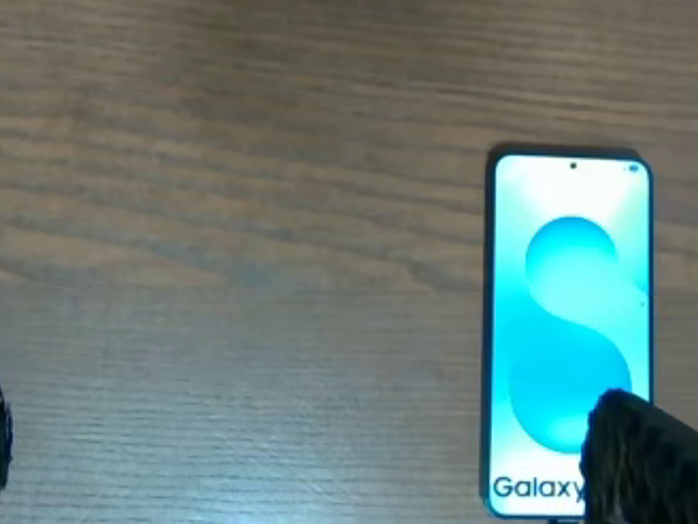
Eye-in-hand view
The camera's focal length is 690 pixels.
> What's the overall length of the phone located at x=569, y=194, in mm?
159 mm
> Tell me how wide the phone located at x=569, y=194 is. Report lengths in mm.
76 mm
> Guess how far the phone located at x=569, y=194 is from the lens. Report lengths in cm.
30.6 cm
